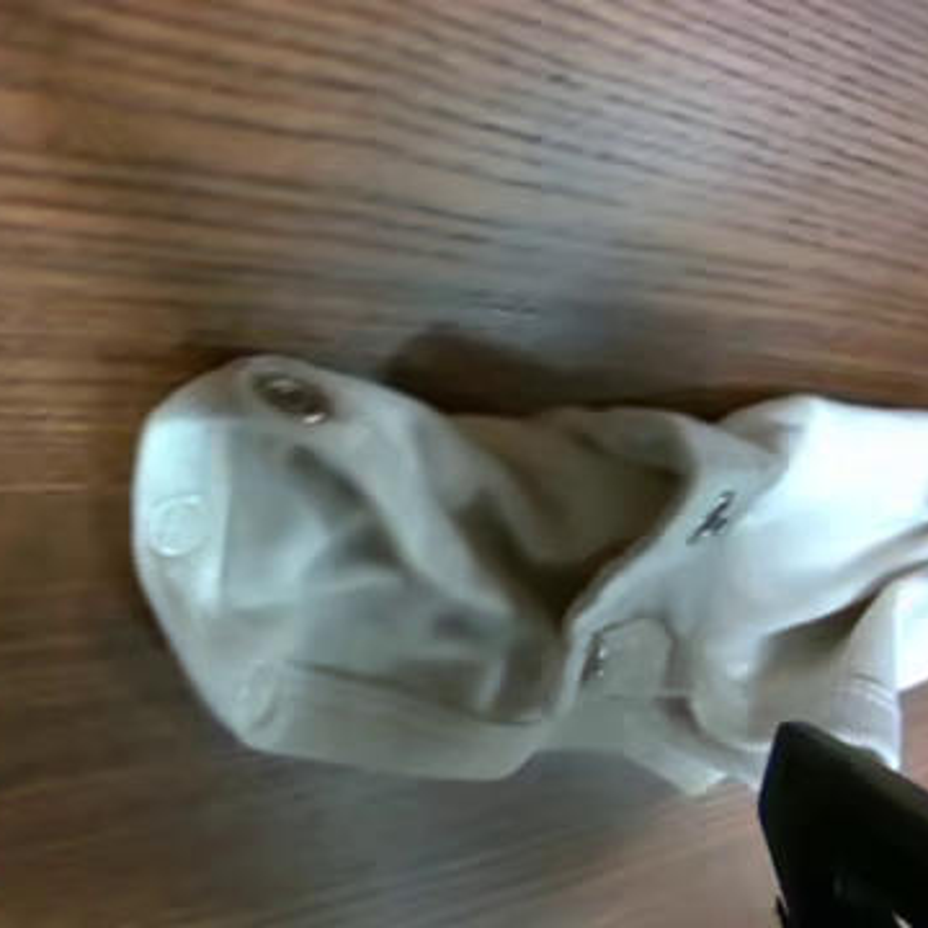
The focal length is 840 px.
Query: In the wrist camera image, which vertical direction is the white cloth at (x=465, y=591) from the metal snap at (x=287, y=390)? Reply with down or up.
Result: down
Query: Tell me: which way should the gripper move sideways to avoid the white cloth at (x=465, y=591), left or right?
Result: left
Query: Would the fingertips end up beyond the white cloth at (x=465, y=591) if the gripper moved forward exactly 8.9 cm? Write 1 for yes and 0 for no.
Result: 1
